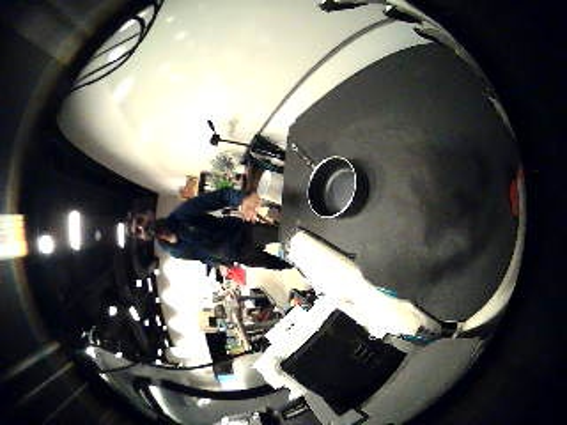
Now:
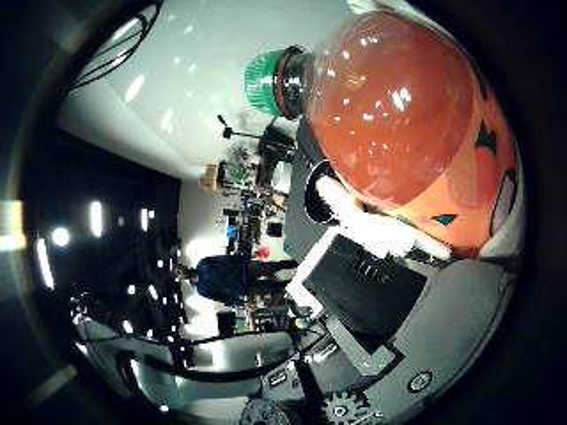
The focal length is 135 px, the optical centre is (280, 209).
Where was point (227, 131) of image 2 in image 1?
[215, 138]
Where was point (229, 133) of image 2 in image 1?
[217, 140]
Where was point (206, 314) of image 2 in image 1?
[192, 336]
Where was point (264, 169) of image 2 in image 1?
[250, 178]
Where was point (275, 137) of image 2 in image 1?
[264, 145]
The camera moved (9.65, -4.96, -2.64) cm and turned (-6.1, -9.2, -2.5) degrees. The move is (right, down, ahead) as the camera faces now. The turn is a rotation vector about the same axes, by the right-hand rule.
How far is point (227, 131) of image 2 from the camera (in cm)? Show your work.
Same point in image 1: (215, 138)
Lens distortion: too large to triangulate
Depth: about 98.9 cm
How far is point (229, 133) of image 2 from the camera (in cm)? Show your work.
Same point in image 1: (217, 140)
Lens distortion: too large to triangulate
Depth: about 100.2 cm
